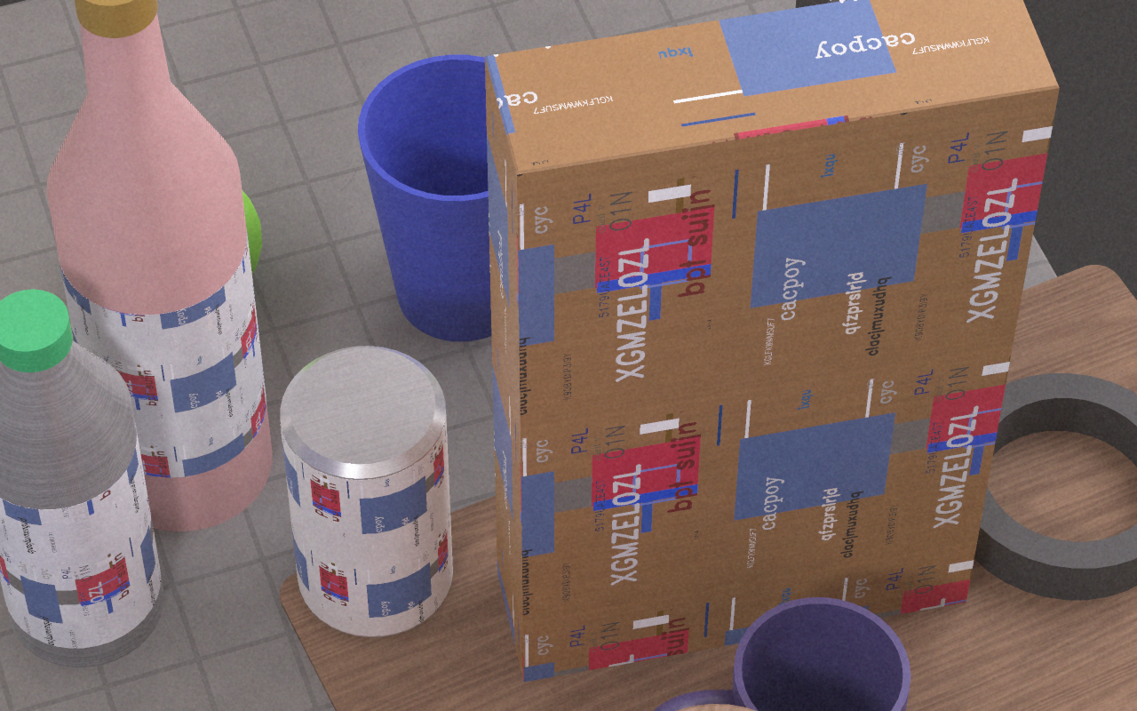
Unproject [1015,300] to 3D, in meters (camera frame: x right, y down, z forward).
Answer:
(0.167, -0.020, 1.216)

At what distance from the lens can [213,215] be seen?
4.143 feet

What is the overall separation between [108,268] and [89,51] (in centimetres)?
9.8

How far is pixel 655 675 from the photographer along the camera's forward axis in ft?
4.446

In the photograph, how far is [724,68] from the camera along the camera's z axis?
1128mm

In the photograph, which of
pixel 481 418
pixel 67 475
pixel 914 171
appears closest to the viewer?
pixel 914 171

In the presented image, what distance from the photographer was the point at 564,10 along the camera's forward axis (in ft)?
5.230

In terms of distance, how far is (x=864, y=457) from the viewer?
1276mm

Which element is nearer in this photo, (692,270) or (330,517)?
(692,270)

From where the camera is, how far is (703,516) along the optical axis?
4.214 feet

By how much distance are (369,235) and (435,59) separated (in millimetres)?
118

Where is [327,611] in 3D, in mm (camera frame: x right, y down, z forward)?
(-101, 107, 1356)

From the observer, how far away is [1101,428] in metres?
1.425

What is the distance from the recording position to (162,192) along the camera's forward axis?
49.02 inches

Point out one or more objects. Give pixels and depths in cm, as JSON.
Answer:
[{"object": "box", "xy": [753, 315], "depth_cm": 118.8}]

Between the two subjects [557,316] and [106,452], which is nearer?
[557,316]

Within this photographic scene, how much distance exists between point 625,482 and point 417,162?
0.849ft

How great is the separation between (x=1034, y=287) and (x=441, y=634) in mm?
326
